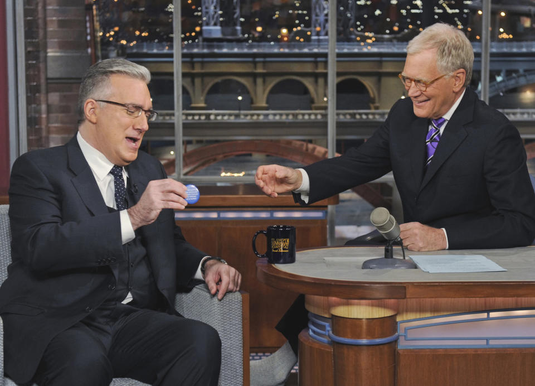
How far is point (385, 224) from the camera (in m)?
3.568
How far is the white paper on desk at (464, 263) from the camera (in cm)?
362.4
